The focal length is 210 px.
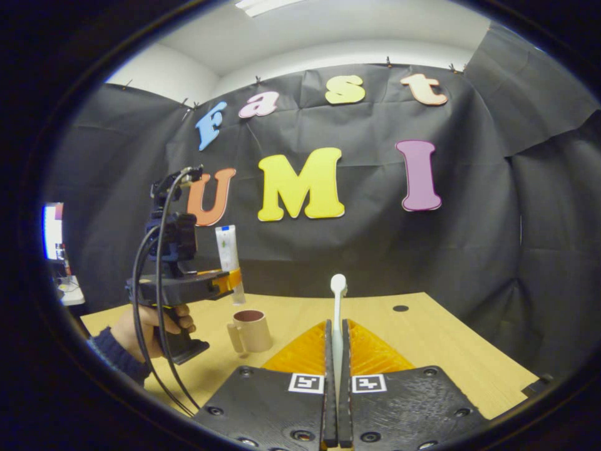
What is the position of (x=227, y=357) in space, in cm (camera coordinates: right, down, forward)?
(-19.0, 33.6, 34.3)

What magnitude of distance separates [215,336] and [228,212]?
24.88 inches

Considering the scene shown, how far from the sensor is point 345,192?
29.44 inches

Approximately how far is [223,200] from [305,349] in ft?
3.112

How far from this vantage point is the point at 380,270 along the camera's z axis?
69.0cm

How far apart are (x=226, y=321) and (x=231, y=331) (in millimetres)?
238

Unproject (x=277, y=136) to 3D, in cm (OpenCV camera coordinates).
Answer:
(-13.0, -48.5, 88.8)

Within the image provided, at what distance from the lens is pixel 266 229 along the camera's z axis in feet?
2.761

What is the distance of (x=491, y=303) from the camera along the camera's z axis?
474mm

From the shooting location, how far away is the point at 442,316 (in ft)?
1.405

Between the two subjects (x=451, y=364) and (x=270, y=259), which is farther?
(x=270, y=259)

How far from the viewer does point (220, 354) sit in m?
0.353

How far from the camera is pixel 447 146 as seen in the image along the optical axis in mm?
589

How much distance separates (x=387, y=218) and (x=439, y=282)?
35.7 cm

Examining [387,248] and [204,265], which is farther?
[204,265]

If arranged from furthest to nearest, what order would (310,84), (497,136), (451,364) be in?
(310,84) > (497,136) > (451,364)

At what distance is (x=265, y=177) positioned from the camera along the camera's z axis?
0.876m

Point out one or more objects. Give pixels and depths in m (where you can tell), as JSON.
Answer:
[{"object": "toothbrush", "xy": [337, 300]}, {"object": "toothpaste", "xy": [228, 250]}, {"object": "cup", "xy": [249, 331], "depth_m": 0.363}]
